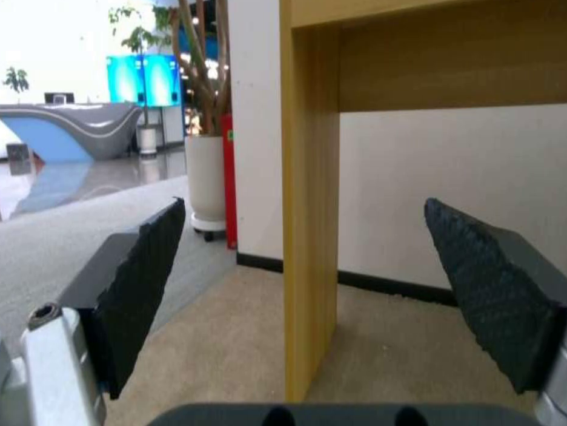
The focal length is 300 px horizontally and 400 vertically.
point (229,363) z-depth: 871 millimeters
camera-nearest of point (298,133) and point (411,185): point (298,133)
point (258,167) depth (from camera): 1355 millimeters
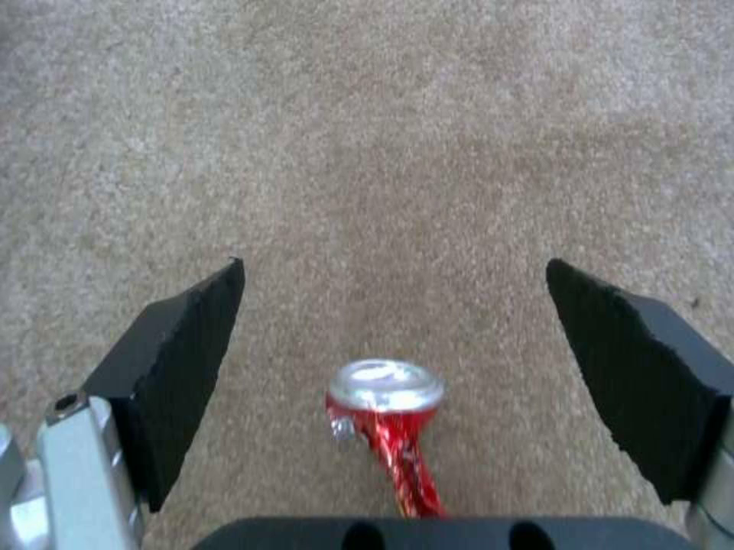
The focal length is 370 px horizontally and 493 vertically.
point (287,116) z-depth: 232 millimeters
camera-nearest of point (604,492) and point (204,211): point (604,492)
point (358,294) depth (from camera): 203 millimeters
